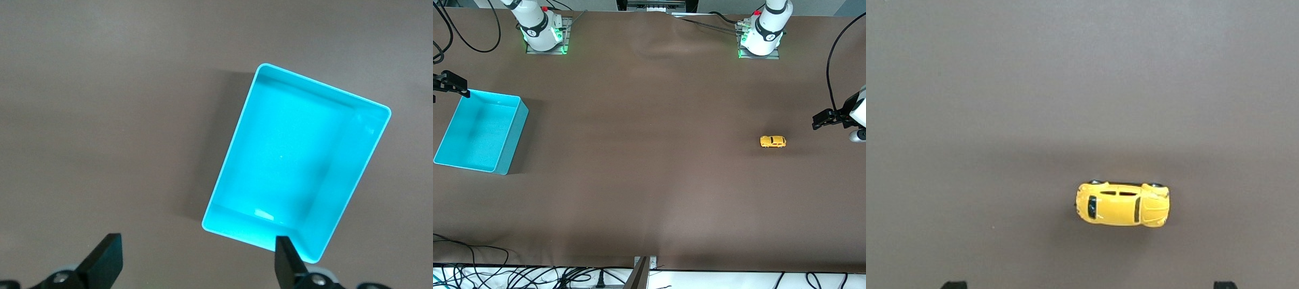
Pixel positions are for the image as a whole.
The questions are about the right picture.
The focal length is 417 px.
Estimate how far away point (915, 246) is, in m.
0.494
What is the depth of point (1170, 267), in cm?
49.5
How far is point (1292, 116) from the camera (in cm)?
46.9
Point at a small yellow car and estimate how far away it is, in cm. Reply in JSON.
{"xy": [1122, 204], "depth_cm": 44.7}
